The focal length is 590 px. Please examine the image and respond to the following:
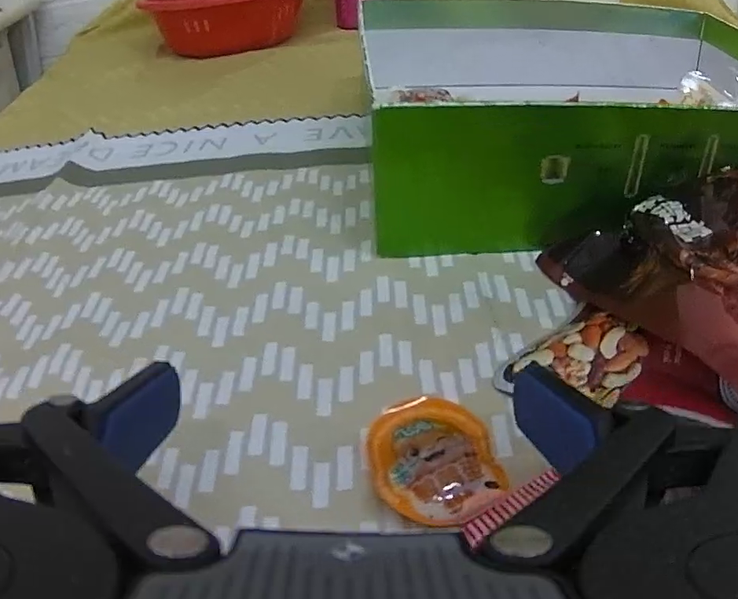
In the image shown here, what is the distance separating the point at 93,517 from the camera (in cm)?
6.6

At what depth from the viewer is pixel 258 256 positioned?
0.254m

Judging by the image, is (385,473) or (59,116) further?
(59,116)

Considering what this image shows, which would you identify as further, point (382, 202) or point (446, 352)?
point (382, 202)

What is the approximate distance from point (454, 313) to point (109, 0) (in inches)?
25.01

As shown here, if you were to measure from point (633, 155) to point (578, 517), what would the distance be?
0.194 meters

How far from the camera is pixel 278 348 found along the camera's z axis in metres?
0.211

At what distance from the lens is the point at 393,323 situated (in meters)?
0.219

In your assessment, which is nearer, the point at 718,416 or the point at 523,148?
the point at 718,416

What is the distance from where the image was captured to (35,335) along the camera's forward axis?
0.216 meters

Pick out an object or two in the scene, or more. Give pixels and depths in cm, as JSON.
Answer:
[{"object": "orange jelly cup", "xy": [432, 461], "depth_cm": 15.9}, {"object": "green open box", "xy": [609, 171], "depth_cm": 22.5}, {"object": "red basket", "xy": [224, 9], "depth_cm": 46.5}]

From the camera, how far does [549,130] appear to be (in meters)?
0.212

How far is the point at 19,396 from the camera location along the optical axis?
7.44 inches

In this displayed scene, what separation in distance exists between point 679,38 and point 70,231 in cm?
44.7

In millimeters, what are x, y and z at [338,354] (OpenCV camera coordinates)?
(-11, 20, 208)

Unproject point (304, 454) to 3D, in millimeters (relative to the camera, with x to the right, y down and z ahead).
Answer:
(-19, 48, 176)

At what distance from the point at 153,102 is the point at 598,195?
13.41 inches

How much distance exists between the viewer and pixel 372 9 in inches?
14.43
